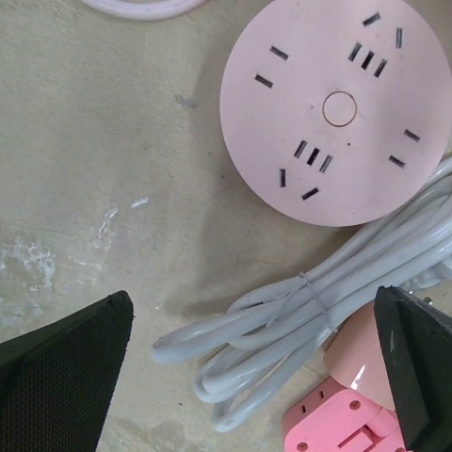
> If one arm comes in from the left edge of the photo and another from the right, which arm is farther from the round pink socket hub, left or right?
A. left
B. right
A. left
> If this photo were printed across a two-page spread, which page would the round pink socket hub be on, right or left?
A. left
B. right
B. right
